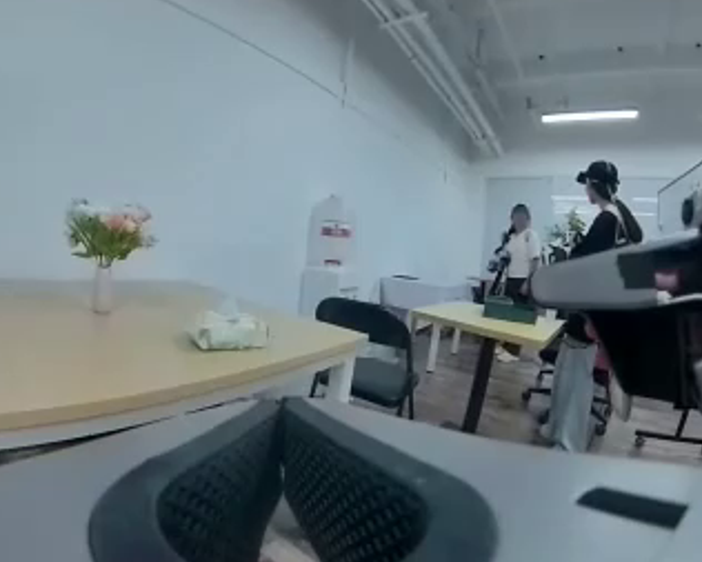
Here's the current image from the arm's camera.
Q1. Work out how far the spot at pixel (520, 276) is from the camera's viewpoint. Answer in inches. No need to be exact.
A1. Depth: 136in.

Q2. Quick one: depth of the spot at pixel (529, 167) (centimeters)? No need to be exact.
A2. Roughly 504cm from the viewpoint.

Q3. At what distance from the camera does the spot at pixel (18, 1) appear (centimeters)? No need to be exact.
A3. Its depth is about 59cm.

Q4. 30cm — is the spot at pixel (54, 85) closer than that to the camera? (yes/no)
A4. no

